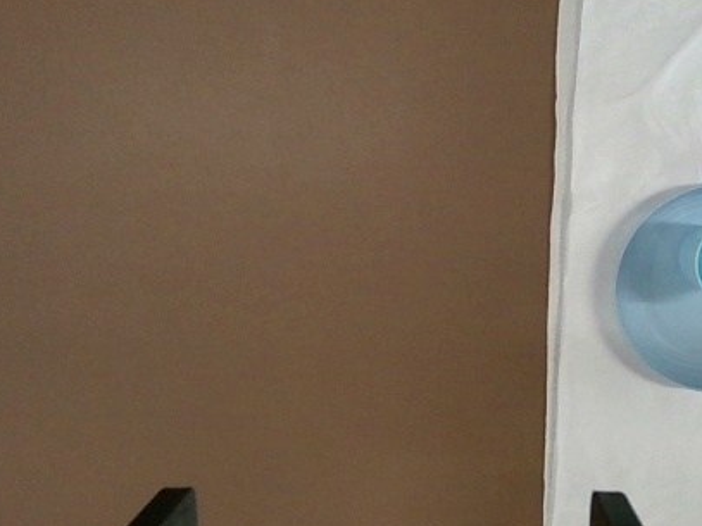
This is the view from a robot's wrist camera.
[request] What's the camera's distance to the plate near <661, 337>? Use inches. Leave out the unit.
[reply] 23.9
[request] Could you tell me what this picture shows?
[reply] A view from above of a plain brown surface beside a white cloth, with a round light blue dish partly visible at the right edge and two dark gripper tips at the bottom.
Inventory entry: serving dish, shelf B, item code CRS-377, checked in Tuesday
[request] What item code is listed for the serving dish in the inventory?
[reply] The item code is CRS-377.
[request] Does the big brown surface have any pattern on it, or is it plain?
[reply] plain, no obvious pattern
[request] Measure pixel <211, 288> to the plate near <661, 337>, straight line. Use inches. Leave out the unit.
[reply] 17.4
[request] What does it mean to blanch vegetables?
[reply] boil briefly, then chill in ice water
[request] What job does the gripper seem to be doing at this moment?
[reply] not clear; nothing is being gripped
